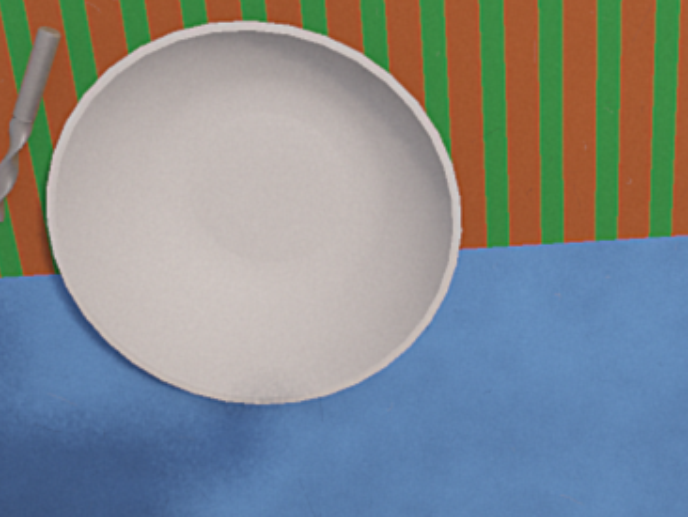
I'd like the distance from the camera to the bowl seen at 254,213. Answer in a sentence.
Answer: The depth is 0.418 m.
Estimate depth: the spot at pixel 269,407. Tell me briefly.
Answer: Depth: 0.461 m.
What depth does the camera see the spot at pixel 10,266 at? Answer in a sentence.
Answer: The depth is 0.438 m.
